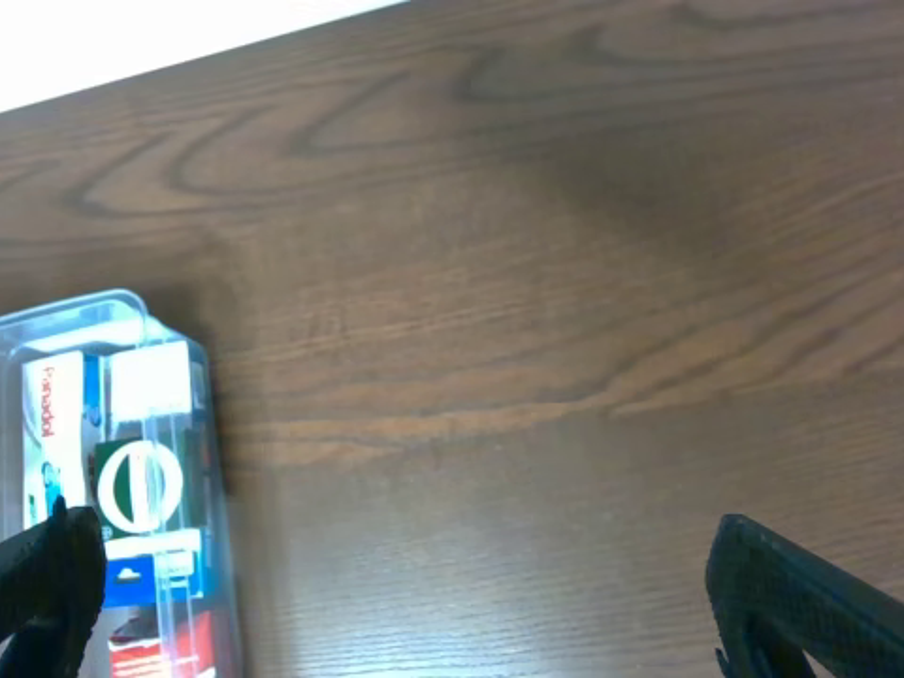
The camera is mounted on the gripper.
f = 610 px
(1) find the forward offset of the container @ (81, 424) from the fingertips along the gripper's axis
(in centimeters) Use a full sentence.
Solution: Ignoring sideways offset, the container @ (81, 424) is ahead of the fingertips along the tool axis by 26.1 centimeters.
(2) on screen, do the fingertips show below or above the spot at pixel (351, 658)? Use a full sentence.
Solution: In the image, the fingertips are above the spot at pixel (351, 658).
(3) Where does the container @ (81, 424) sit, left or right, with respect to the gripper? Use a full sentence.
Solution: To grasp the container @ (81, 424), the jaws have to slide left.
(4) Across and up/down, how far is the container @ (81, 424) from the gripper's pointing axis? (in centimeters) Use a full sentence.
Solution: Aligning the claw with the container @ (81, 424) in the gripper's frame takes 21.1 centimeters to the left and 14.4 centimeters down.
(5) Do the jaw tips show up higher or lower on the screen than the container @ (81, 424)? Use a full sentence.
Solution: In the picture, the jaw tips appear lower than the container @ (81, 424).
